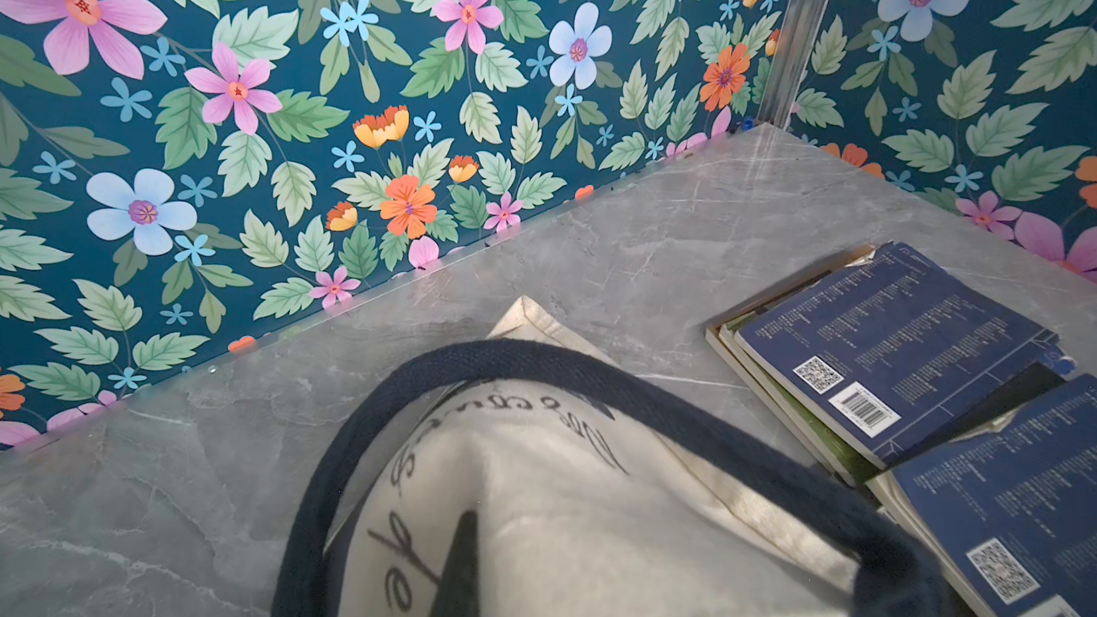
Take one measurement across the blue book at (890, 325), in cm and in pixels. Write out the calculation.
True span ≈ 15.9 cm
Endpoints: (855, 262), (951, 435)
Span in pixels = √((951 − 855)² + (435 − 262)²) = 198 px
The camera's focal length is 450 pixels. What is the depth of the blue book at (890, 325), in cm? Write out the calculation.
Depth = focal length × true span / span in pixels = 450 × 15.9 / 198 = 36.1 cm
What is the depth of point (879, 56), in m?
0.57
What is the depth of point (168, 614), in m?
0.36
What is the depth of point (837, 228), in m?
0.53
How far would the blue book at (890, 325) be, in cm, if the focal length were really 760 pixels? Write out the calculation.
Depth = focal length × true span / span in pixels = 760 × 15.9 / 198 = 61.0 cm
